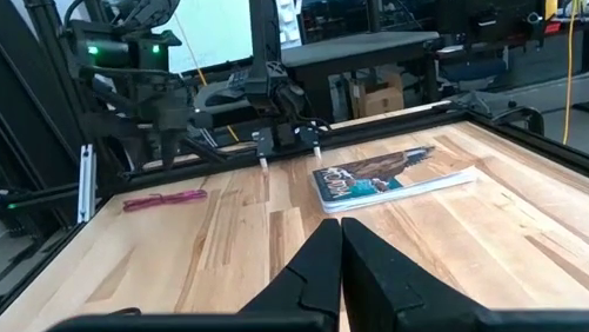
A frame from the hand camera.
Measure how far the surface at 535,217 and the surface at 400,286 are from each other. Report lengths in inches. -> ~16.6 in.
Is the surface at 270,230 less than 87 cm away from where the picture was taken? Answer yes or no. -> Yes.
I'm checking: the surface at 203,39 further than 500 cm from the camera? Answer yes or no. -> No.
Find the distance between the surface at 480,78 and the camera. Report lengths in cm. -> ~320.1 cm.
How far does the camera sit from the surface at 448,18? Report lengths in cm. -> ~237.8 cm.
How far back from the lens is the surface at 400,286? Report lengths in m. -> ~0.066 m.
